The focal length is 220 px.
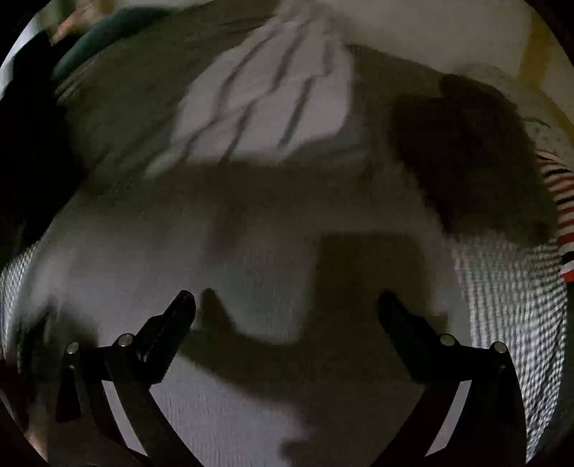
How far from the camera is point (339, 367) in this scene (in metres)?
0.13

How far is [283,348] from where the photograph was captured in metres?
0.14

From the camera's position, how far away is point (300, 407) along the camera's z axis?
0.389 feet

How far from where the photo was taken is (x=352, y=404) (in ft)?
0.39

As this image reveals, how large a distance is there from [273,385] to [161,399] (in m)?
0.09

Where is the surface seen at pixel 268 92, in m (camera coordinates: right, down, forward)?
(-0.019, -0.152, 0.201)

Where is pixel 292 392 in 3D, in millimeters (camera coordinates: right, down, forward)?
(5, 111, 125)

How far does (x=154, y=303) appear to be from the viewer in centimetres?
15.6

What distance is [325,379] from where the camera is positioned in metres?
0.13

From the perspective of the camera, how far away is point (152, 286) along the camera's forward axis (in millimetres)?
162

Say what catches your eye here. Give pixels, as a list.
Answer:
- dark garment (466,158)

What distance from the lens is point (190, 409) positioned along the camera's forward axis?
0.12 metres

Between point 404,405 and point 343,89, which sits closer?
point 404,405

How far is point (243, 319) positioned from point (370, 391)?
11.1 cm

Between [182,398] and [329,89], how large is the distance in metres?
0.32

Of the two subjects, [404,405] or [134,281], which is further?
[134,281]

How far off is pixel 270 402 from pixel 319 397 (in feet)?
0.11
